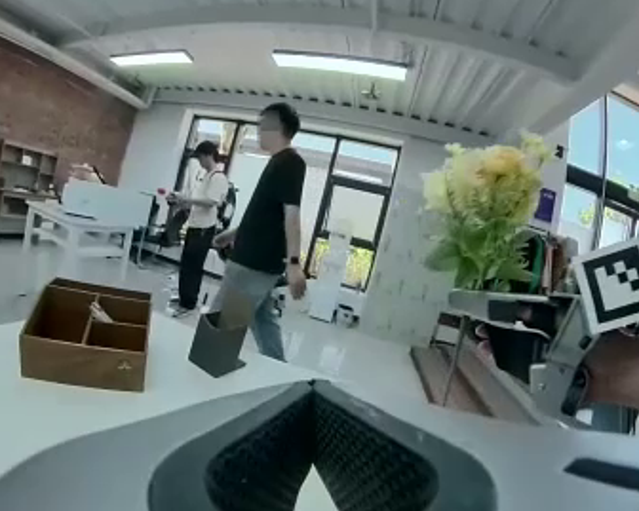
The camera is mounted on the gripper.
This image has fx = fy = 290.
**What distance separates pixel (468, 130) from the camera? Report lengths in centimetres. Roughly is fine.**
347 centimetres from the camera.

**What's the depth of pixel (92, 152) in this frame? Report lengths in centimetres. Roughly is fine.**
Maybe 353 centimetres.

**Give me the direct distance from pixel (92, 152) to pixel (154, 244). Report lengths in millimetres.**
Around 1828 millimetres.

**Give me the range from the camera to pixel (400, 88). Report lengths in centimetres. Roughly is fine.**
292 centimetres, roughly.

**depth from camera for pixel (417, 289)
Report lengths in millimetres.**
3272 millimetres.

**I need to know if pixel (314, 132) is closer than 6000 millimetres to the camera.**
yes

